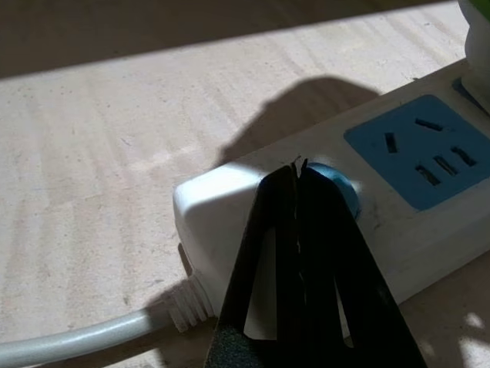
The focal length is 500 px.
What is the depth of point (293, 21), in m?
0.221
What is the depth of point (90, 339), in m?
0.125
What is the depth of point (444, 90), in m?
0.146
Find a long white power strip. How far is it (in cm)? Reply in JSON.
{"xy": [424, 241], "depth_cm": 11.8}
